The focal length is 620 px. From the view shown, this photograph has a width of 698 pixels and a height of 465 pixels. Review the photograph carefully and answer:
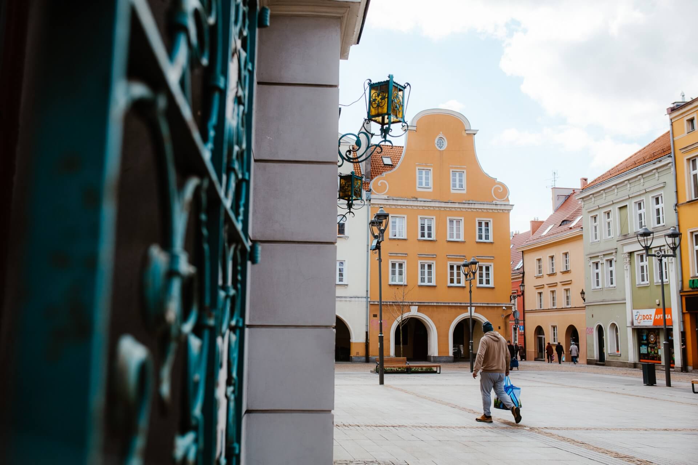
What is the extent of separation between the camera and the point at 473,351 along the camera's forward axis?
1561 inches

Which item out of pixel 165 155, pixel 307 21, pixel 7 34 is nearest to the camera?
pixel 7 34

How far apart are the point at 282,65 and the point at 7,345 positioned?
3924 mm

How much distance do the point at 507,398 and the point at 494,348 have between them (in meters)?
0.87

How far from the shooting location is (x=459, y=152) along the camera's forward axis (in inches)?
1523

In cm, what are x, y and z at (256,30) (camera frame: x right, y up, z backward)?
(-46, 101, -307)

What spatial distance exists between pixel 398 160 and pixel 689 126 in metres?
16.2

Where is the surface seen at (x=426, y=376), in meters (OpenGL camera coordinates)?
(3.11, -5.77, -24.64)

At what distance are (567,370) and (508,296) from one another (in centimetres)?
652

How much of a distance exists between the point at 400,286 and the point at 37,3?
119 feet

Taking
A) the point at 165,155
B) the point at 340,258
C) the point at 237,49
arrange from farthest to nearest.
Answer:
the point at 340,258 → the point at 237,49 → the point at 165,155

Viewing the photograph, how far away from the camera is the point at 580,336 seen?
41875mm

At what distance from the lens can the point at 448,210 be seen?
3772cm

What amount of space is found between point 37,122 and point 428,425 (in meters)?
10.4

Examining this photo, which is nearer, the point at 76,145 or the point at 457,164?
the point at 76,145

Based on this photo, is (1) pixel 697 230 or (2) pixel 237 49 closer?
(2) pixel 237 49

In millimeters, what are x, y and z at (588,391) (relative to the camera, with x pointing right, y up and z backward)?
(7220, -4804, -18578)

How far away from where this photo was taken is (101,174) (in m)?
0.58

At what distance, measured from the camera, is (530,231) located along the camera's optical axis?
6103cm

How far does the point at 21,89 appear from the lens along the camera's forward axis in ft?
2.33

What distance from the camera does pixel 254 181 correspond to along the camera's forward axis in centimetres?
414

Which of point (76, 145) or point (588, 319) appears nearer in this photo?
point (76, 145)

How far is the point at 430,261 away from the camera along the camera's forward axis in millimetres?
37250
